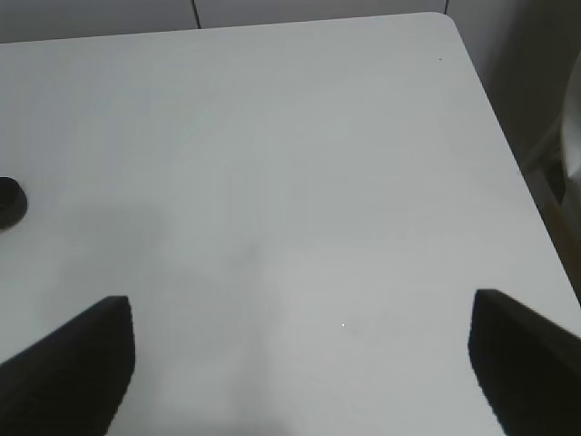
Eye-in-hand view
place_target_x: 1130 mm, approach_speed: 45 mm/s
1. Compare pixel 492,26 with the point at 10,203: which one is closer to the camera? Tell me briefly.
Should be the point at 10,203.
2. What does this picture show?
A mostly empty white surface seen from above, with two dark, blurry gripper fingers at the bottom corners and part of a small dark round object at the left edge.
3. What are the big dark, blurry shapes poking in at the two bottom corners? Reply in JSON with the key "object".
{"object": "gripper fingers"}
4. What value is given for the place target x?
The place target x is 1130 mm.
